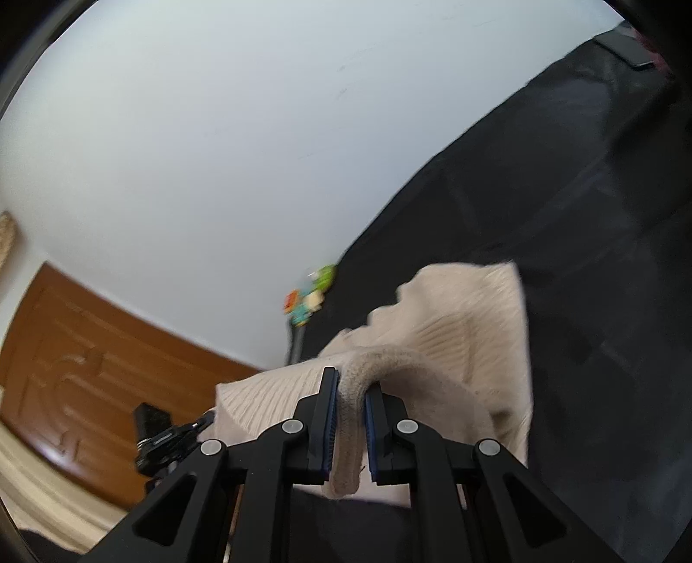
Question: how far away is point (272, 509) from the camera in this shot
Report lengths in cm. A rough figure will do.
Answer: Around 5 cm

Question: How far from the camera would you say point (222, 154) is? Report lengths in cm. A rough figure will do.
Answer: Around 47 cm

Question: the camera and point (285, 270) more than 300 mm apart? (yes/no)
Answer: Yes

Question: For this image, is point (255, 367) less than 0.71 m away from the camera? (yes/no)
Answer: No

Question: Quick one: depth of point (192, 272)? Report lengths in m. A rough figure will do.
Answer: Around 0.71 m

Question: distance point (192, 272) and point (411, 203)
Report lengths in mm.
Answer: Around 643 mm

